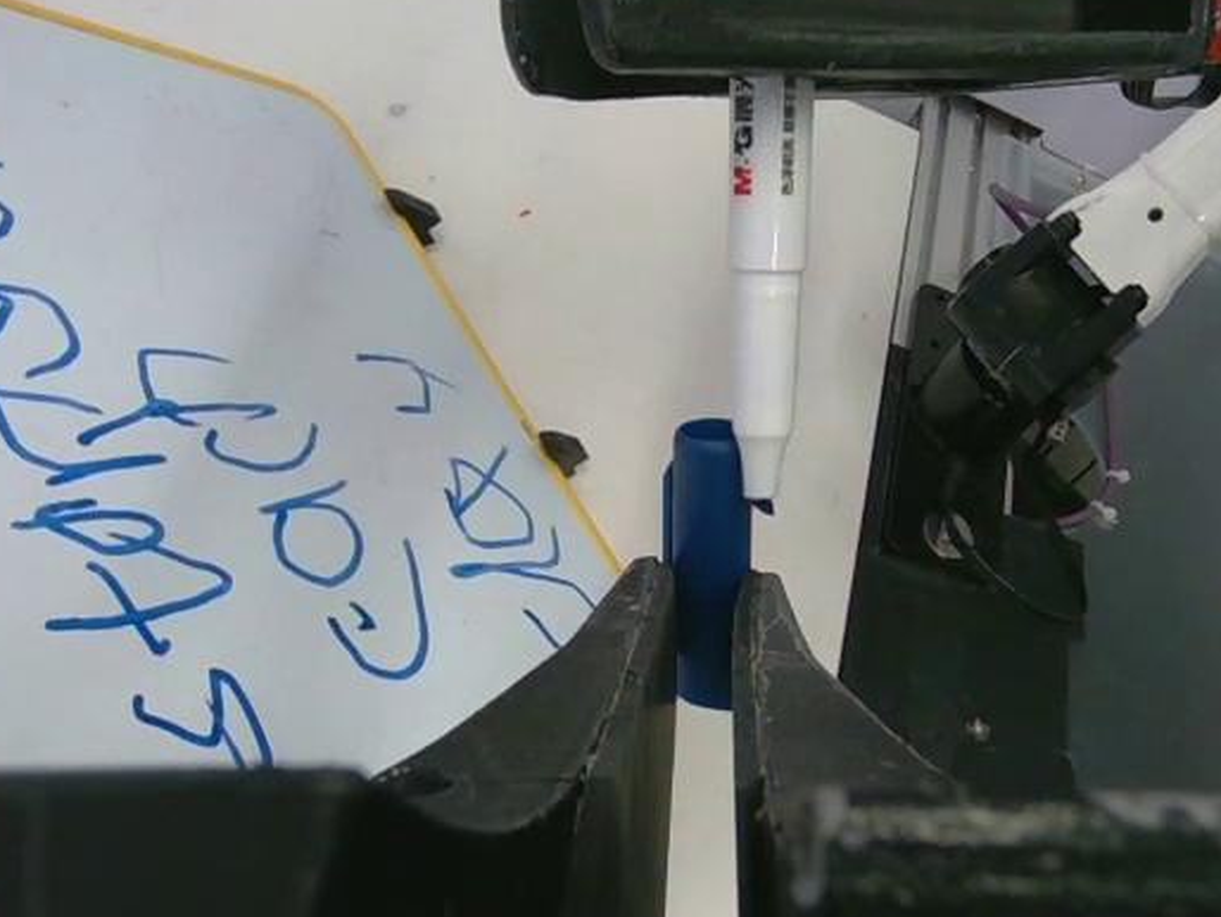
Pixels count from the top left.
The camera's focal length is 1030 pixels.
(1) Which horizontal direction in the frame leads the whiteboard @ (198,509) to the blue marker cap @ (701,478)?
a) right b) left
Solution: a) right
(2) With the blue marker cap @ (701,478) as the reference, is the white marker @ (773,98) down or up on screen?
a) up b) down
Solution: a) up
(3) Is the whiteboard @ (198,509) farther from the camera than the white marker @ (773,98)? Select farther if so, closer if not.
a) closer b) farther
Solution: b) farther
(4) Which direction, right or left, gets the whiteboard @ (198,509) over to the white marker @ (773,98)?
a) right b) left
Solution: a) right
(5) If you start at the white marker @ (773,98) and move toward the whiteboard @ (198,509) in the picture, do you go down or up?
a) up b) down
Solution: b) down
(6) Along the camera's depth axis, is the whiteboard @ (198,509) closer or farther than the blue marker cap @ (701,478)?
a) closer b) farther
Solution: b) farther
